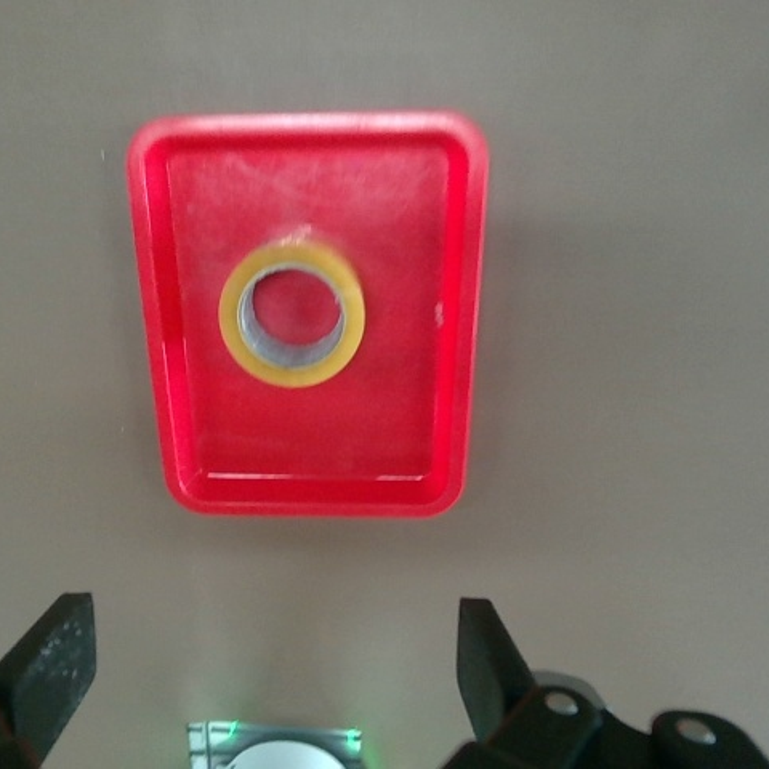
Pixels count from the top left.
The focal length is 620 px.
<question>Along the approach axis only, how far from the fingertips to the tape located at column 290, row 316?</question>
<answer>37.1 centimeters</answer>
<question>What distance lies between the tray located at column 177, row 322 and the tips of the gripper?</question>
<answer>39.2 centimeters</answer>
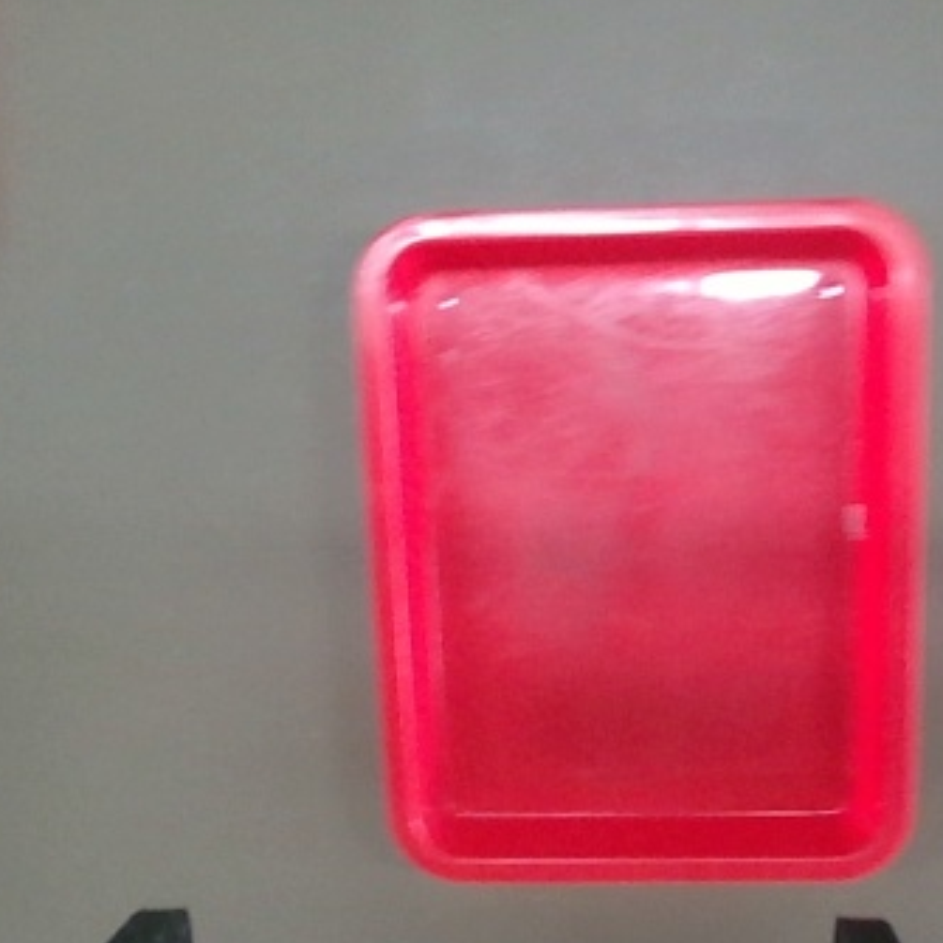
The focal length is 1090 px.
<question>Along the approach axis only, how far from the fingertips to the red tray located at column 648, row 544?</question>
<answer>39.6 centimeters</answer>
